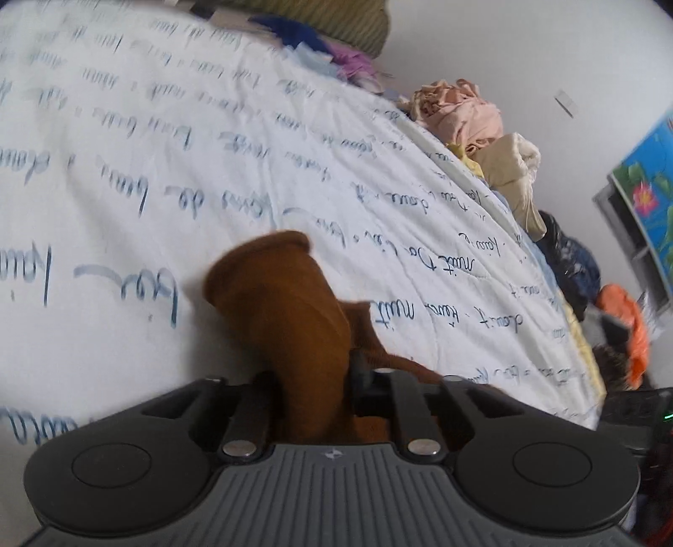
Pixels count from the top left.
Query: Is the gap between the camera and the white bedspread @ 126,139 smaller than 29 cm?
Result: Yes.
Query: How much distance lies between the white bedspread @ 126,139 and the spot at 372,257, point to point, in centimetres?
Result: They're about 19.0 cm apart.
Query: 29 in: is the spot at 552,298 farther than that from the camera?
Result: No.
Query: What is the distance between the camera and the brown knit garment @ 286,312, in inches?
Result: It's about 4.2 in away.
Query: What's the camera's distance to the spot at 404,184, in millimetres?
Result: Roughly 327 mm.
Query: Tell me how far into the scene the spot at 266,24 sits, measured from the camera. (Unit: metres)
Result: It's about 0.674 m away.
